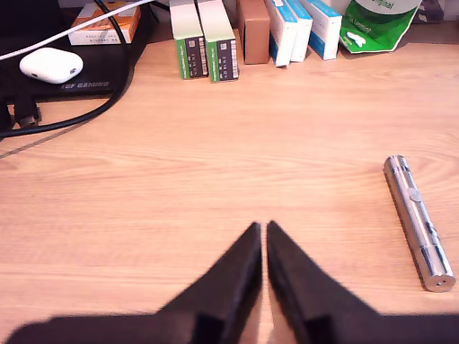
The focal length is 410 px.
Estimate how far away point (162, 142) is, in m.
0.37
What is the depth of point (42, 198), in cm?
31.8
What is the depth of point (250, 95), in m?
0.43
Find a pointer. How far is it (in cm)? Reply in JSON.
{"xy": [418, 223], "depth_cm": 26.4}
